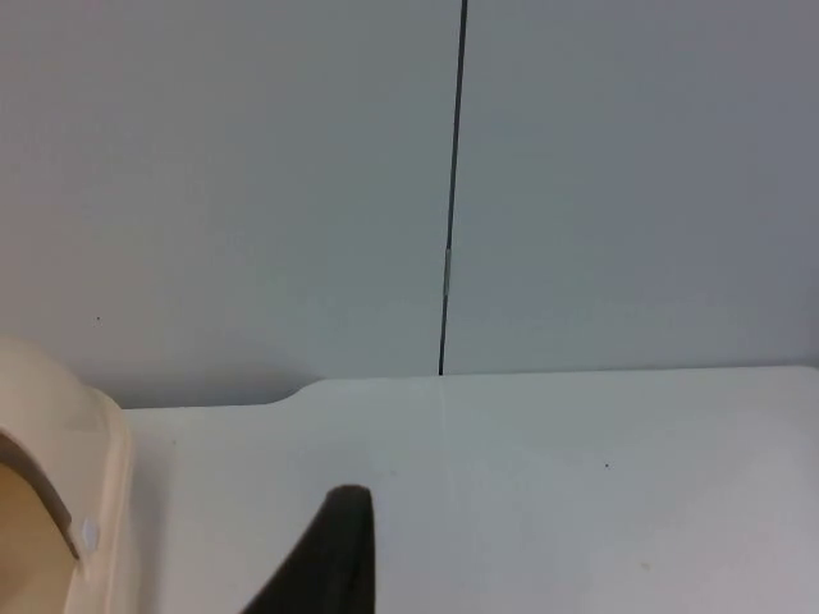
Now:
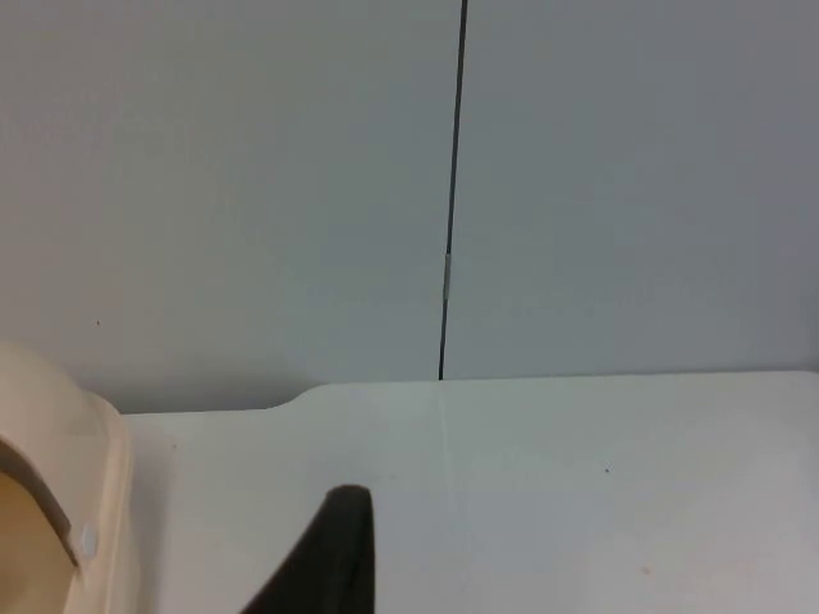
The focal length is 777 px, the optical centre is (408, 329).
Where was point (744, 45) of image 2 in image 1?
[744, 42]
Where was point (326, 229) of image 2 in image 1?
[327, 225]
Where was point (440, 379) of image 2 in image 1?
[441, 374]
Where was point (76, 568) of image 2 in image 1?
[77, 561]
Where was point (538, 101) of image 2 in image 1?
[538, 97]
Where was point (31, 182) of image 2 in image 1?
[32, 177]
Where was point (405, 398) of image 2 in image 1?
[404, 394]
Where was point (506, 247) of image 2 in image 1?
[506, 243]
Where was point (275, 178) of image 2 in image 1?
[276, 174]
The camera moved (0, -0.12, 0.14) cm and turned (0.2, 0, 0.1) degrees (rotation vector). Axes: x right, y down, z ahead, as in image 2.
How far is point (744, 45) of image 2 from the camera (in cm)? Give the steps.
Match in image 1: (744, 42)
Lens distortion: small
Without the rotation = (744, 42) rotated by (-0.2, 0, -0.1) degrees = (743, 44)
Parallax in x = 743 - 744 = -1 px, too small to triangulate
Depth ~ 51.5 cm
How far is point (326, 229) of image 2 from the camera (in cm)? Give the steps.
Match in image 1: (327, 225)
Lens distortion: small
Without the rotation = (327, 225) rotated by (-0.2, 0, -0.1) degrees = (327, 228)
Parallax in x = 327 - 326 = 1 px, too small to triangulate
Depth ~ 59.3 cm
